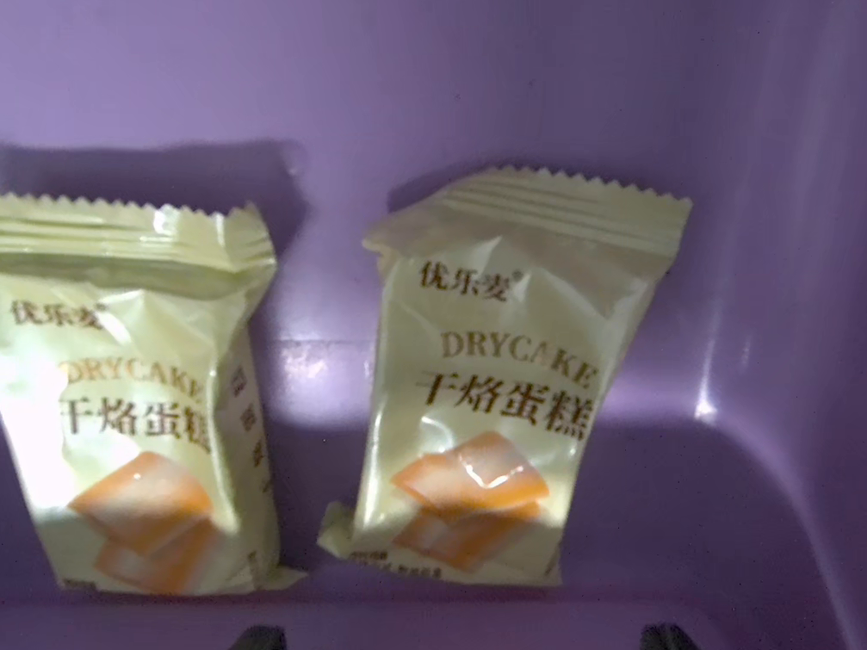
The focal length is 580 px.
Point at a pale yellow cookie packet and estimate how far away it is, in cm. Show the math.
Pixel: (527, 261)
Endpoints: (444, 579), (540, 171)
Apparent size = √((540 - 444)² + (579 - 171)²) = 419 px
Physical size ≈ 7.6 cm
Distance = focal length · physical size / apparent size = 580 · 7.6 / 419 = 10.5 cm
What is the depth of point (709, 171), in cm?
11.1
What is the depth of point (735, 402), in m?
0.127
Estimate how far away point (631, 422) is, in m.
0.130
